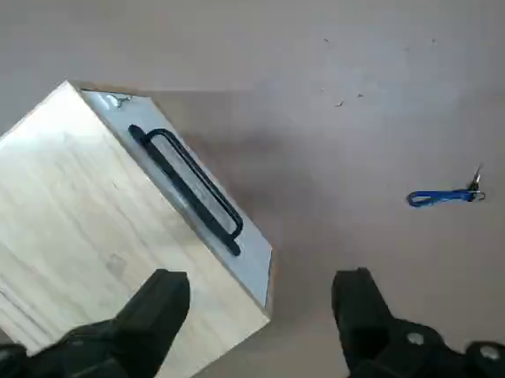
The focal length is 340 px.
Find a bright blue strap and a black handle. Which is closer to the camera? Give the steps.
Bright blue strap: at (418, 199), depth: about 57.8 cm
Black handle: at (143, 139), depth: about 41.1 cm
Depths: 41.1 < 57.8
Closer: black handle
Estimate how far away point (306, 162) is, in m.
0.57
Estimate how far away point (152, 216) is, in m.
0.38
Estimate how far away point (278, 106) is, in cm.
56.1
